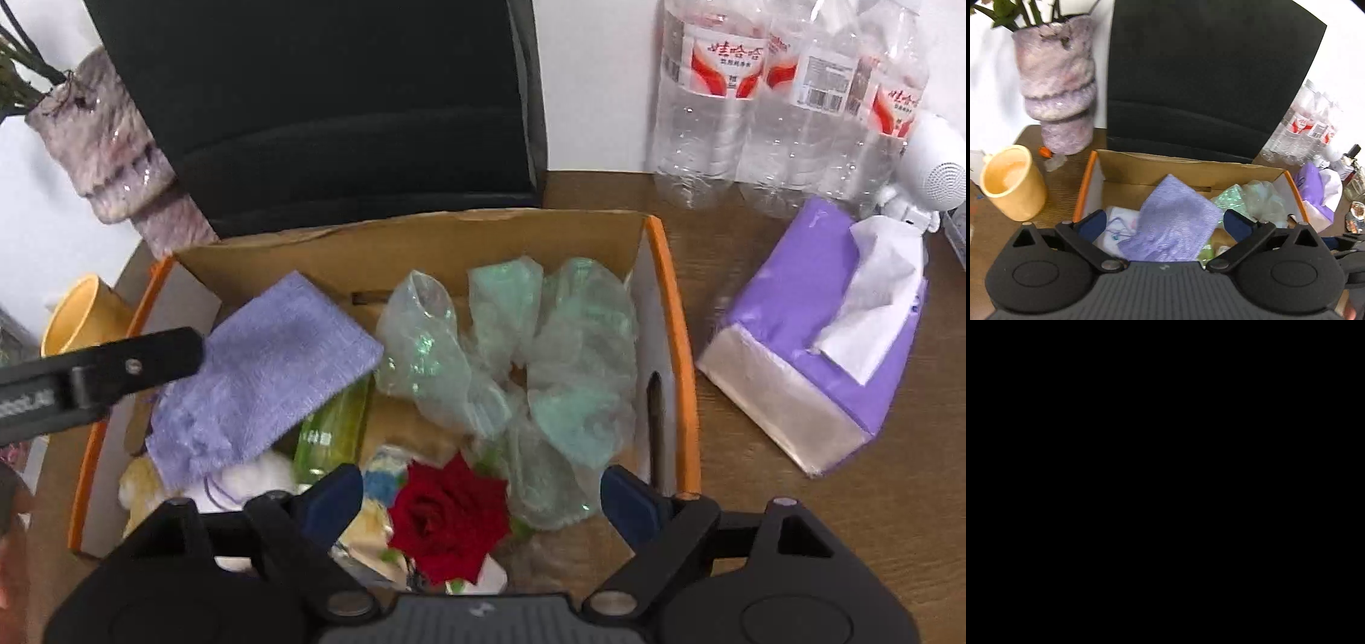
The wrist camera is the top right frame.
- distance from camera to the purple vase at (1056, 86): 19 cm
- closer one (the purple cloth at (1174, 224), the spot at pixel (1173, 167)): the purple cloth at (1174, 224)
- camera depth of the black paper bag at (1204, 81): 20 cm
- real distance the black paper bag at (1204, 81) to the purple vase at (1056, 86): 19 cm
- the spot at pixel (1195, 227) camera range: 21 cm
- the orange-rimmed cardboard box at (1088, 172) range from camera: 21 cm
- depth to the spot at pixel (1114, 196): 27 cm
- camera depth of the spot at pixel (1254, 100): 21 cm
